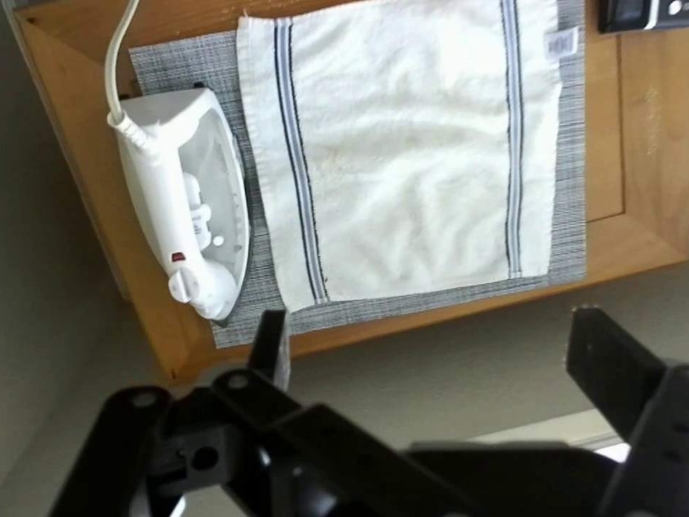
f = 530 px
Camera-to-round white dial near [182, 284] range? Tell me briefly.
The depth is 448 millimetres.
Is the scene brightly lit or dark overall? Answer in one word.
Bright
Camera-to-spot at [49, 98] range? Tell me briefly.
509 millimetres from the camera.
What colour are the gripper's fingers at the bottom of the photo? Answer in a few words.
They are black.
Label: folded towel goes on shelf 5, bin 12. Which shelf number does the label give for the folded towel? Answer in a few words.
Shelf 5
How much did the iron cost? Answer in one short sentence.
The photo can't tell me what the iron cost.
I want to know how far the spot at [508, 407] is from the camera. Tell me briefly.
605 millimetres from the camera.
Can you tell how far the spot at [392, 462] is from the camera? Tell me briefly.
Maybe 83 millimetres.
